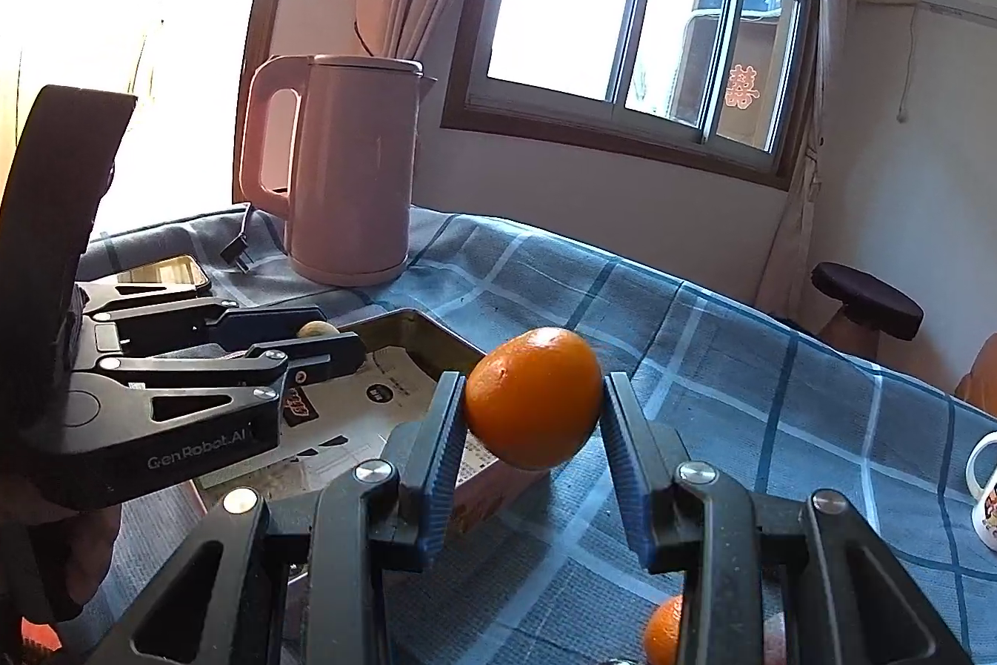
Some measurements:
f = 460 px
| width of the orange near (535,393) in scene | 36 mm |
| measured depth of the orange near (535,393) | 103 mm |
